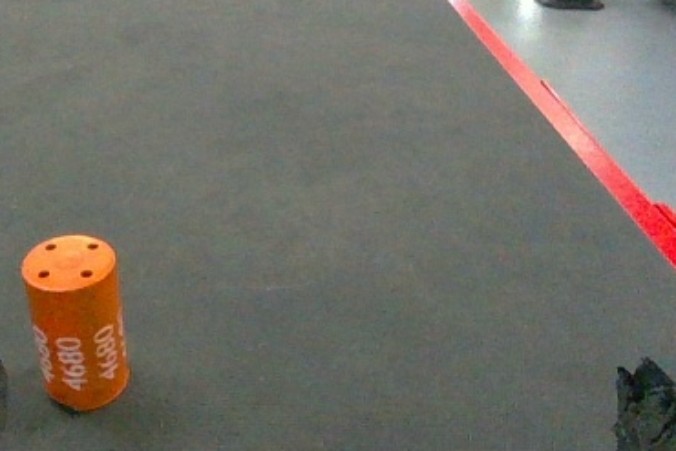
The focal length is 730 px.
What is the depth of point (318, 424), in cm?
36.2
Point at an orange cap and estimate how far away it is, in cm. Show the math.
Location: (79, 320)
Opposite edges: (62, 235), (97, 407)
Span in the image = √((97 − 62)² + (407 − 235)²) = 176 px
Physical span ≈ 8.9 cm
Distance from the camera = focal length × physical span / span in the image = 730 × 8.9 / 176 = 36.9 cm
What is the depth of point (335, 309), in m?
0.442
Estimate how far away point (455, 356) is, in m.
0.406
